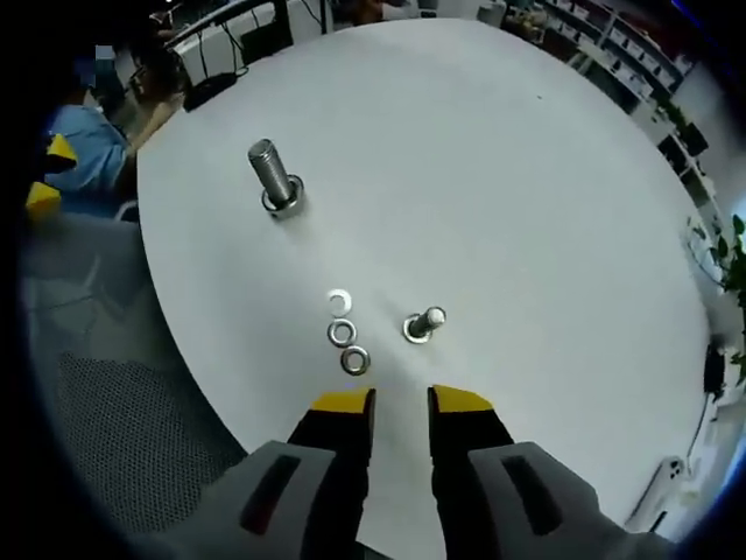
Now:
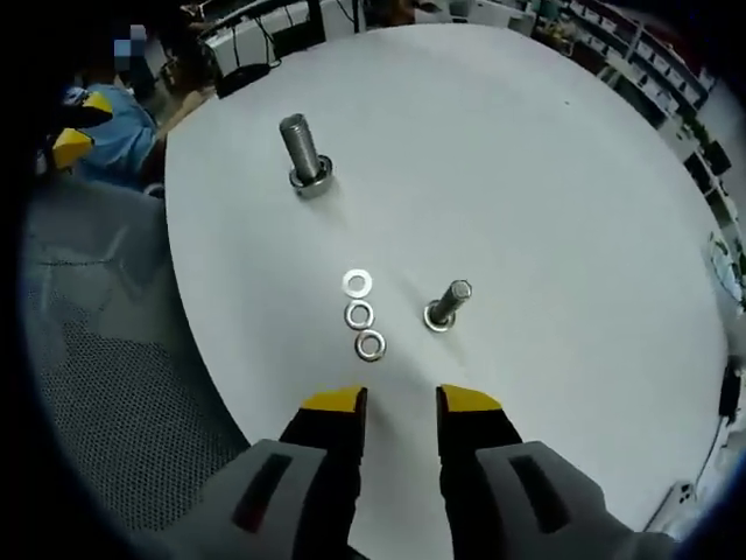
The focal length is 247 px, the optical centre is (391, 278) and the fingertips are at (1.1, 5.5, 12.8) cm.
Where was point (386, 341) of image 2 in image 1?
[369, 355]
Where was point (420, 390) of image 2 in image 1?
[406, 398]
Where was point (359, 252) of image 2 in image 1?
[336, 272]
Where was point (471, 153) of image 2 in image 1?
[442, 159]
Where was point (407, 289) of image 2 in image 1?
[386, 305]
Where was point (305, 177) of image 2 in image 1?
[278, 200]
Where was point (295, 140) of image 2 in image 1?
[265, 168]
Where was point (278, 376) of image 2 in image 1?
[269, 391]
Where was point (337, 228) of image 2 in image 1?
[313, 248]
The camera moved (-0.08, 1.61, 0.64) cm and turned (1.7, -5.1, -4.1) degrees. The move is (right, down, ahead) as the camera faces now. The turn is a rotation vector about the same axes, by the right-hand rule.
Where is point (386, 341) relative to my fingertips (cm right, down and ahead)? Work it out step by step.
In image 1: (369, 355)
Lens distortion: too large to triangulate
Estimated depth ≈ 14.8 cm
Right of the camera = (x - centre x) * depth / focal length = (386 - 391) * 14.8 / 247 = -0.3 cm
Down from the camera = (y - centre y) * depth / focal length = (341 - 278) * 14.8 / 247 = 3.8 cm
From the fingertips = (right, down, depth) - fingertips = (-0.3, 3.8, 14.8) - (1.1, 5.5, 12.8) = (-1.4, -1.7, 2.0) cm
Between the fingers? no
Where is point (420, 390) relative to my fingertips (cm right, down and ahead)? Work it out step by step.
In image 1: (406, 398)
Lens distortion: too large to triangulate
Estimated depth ≈ 13.8 cm
Right of the camera ≈ 1.7 cm
Down from the camera ≈ 6.8 cm
From the fingertips = (right, down, depth) - fingertips = (1.7, 6.8, 13.8) - (1.1, 5.5, 12.8) = (0.6, 1.3, 1.0) cm
Between the fingers? maybe
